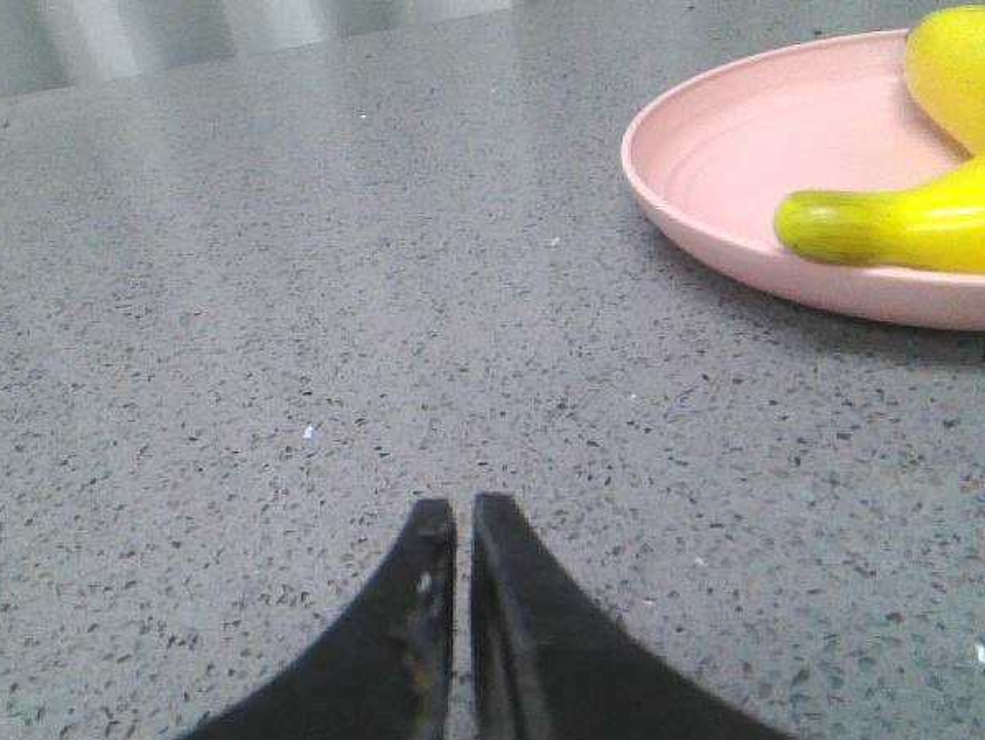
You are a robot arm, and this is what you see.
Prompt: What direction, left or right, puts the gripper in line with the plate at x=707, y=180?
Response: Right for the plate at x=707, y=180.

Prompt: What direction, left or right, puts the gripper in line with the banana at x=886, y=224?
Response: Right for the banana at x=886, y=224.

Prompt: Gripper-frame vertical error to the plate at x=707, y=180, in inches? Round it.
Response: You'd move 1 inch up.

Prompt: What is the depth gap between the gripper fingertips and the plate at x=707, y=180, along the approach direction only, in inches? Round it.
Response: 8 inches in the pointing direction.

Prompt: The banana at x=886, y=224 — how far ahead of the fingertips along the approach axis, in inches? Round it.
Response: 3 inches more.

